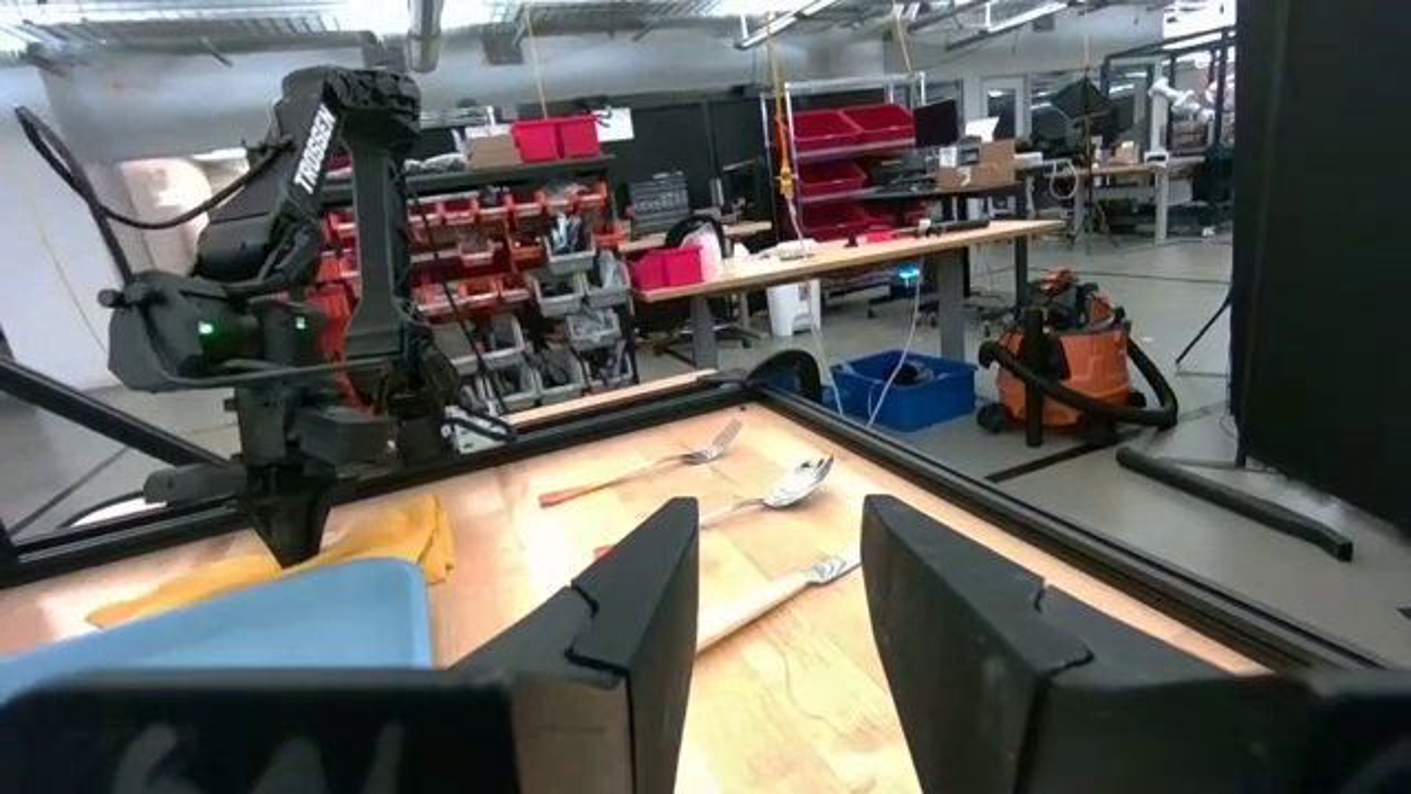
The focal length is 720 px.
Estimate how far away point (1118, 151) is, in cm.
477.0
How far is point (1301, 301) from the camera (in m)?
1.75
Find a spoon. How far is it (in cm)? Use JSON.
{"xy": [801, 481], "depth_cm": 57.8}
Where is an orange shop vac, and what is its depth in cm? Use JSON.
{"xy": [1061, 351], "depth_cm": 241.6}
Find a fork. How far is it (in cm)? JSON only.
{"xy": [702, 455], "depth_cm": 68.7}
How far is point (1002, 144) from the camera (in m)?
3.47
